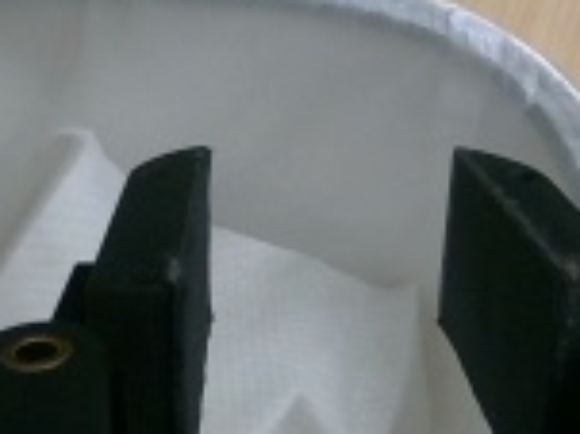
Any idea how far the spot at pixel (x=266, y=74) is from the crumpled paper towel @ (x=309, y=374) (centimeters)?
9.8 cm or so.
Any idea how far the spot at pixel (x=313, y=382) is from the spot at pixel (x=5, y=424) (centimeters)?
20.2 cm or so.
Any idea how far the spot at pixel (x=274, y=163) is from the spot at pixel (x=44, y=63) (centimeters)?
7.5 cm or so.
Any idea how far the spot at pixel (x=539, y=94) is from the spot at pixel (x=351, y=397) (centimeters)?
11.7 cm or so.
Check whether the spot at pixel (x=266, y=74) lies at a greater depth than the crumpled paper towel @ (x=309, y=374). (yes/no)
No.
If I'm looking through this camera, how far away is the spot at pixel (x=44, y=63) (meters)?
The camera is 0.200 m from the spot at pixel (x=44, y=63).
